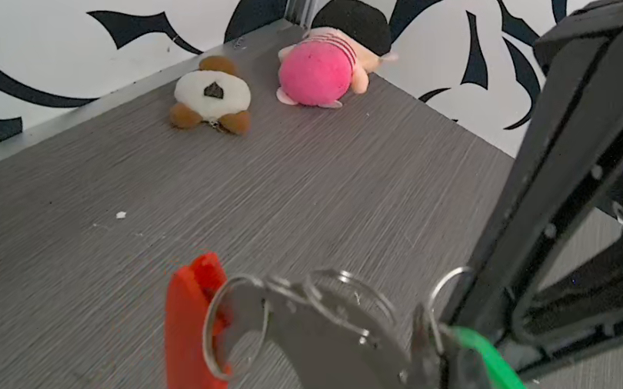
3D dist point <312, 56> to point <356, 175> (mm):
150
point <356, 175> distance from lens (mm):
606
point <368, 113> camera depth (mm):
689
